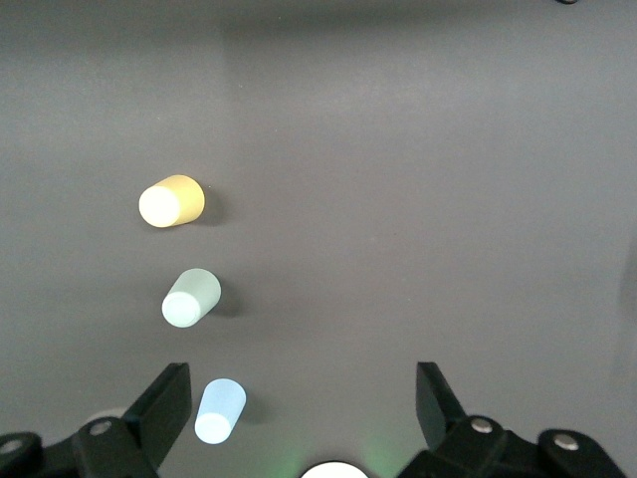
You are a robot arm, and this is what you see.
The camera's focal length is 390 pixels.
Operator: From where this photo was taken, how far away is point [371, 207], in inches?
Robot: 24.1 inches from the camera.
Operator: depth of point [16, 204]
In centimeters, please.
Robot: Somewhere near 60.4 centimeters.
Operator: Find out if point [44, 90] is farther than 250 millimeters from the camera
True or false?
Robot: True.
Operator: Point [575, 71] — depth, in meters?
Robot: Approximately 0.568 meters.
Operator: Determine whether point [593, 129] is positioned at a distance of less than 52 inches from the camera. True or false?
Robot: True.
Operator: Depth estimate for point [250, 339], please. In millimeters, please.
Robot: Somewhere near 665 millimeters.
